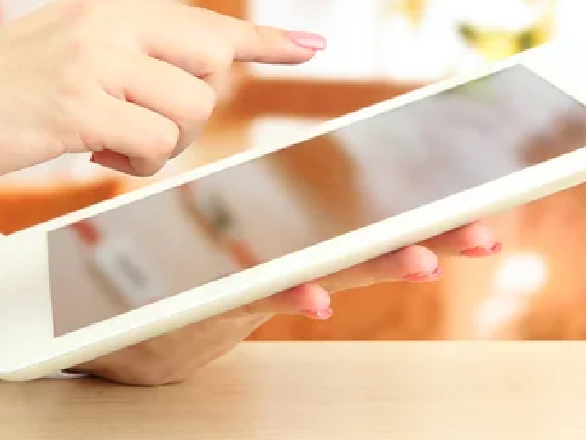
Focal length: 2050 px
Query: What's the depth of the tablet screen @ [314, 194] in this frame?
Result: Approximately 671 millimetres.
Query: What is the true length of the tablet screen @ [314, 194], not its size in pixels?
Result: Approximately 185 millimetres.
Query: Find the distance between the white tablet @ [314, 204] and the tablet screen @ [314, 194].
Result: Approximately 10 millimetres.
